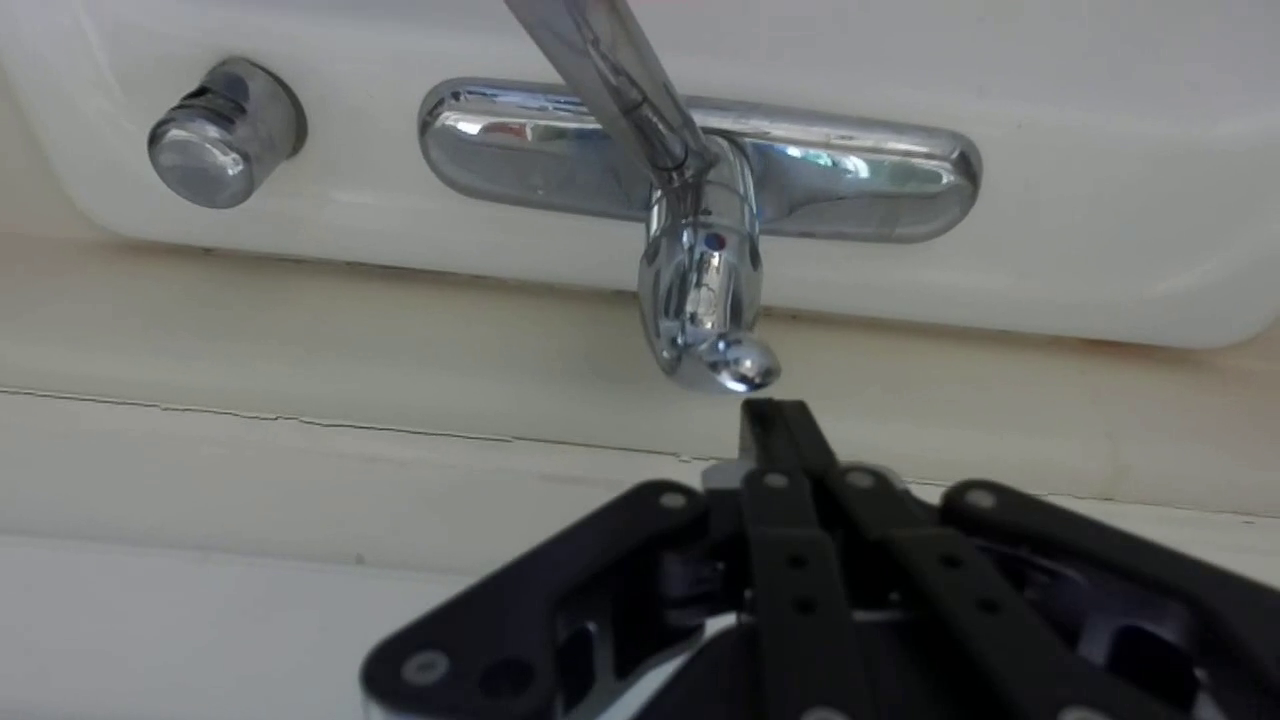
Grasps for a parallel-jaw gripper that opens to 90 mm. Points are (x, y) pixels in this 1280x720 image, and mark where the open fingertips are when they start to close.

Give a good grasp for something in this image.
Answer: [[167, 72], [292, 190]]

